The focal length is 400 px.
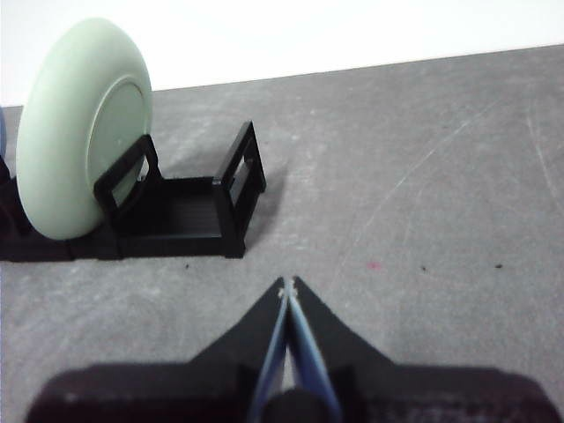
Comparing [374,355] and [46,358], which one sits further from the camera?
[46,358]

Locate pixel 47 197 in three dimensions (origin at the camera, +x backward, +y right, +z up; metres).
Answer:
(-0.292, -0.177, 0.009)

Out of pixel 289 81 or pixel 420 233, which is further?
pixel 289 81

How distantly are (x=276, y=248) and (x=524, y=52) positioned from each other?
1.941 feet

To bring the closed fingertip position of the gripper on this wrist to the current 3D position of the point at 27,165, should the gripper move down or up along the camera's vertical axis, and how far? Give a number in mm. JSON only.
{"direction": "up", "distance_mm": 57}

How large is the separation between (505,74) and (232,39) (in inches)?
18.43

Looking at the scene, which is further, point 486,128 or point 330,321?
point 486,128

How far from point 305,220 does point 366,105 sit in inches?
11.07

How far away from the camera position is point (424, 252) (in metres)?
0.317

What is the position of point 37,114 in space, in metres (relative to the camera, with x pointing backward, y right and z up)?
(-0.263, -0.166, 0.064)

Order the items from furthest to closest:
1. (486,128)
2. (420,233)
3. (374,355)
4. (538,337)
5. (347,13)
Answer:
(347,13)
(486,128)
(420,233)
(538,337)
(374,355)

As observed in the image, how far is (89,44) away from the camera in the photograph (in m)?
0.289

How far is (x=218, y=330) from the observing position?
0.284 metres

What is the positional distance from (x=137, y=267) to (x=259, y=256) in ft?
0.362

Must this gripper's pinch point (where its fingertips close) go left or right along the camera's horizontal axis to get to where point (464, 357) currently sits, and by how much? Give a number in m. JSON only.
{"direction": "right", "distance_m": 0.106}

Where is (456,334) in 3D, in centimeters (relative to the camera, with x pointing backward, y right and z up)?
(-25.3, 10.6, -7.9)

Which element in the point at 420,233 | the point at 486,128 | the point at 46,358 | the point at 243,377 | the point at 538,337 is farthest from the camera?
the point at 486,128

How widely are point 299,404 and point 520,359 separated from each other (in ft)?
0.673

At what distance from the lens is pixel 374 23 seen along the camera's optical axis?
699 millimetres

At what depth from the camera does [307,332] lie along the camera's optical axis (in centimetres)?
9.2

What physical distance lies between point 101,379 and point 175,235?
0.309 meters

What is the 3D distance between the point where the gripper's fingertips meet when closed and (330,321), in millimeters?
38

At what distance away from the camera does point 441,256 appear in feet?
1.017

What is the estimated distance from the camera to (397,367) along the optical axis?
58mm

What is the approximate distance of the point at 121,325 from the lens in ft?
0.990

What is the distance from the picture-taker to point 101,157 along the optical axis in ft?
1.090

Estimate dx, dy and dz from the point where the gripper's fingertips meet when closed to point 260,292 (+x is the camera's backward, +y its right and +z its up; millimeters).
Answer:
(-175, -22, -38)
